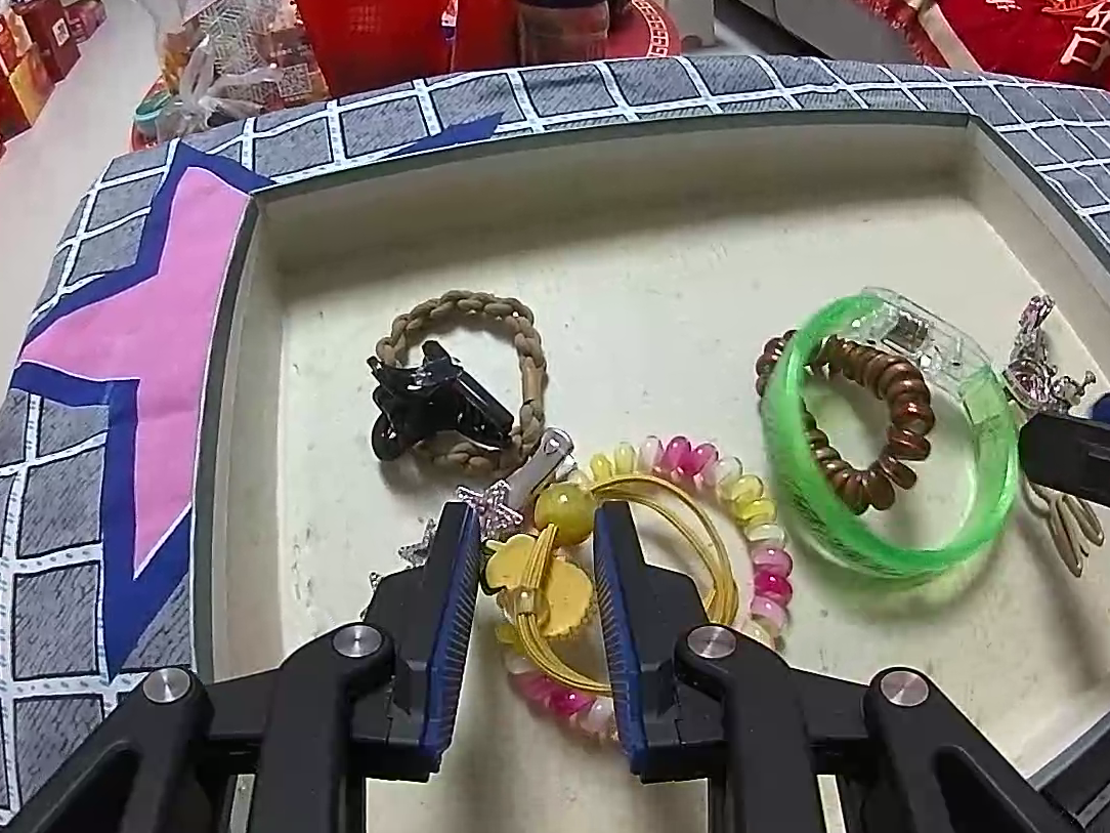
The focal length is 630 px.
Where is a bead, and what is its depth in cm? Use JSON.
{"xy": [562, 506], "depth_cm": 13.4}
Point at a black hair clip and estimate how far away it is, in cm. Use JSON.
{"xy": [426, 400], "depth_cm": 14.8}
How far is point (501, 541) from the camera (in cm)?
13.7
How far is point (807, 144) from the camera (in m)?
0.207
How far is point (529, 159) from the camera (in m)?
0.194
